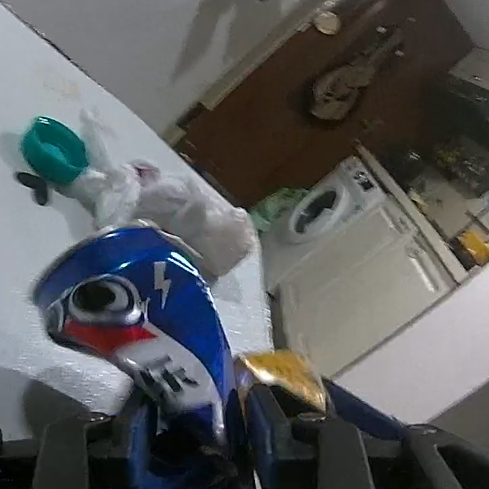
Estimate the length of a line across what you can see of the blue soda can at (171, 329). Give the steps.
Actual span ≈ 6.4 cm
Edges: (65, 252), (234, 376)
Apparent span = √((234 − 65)² + (376 − 252)²) = 210 px
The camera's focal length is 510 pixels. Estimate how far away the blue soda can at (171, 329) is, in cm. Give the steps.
Depth = focal length × actual span / apparent span = 510 × 6.4 / 210 = 15.5 cm
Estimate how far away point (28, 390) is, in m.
0.193
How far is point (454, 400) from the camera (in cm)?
130.0
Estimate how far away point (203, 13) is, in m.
0.902
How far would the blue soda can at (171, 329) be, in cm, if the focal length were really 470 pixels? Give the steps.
Depth = focal length × actual span / apparent span = 470 × 6.4 / 210 = 14.3 cm
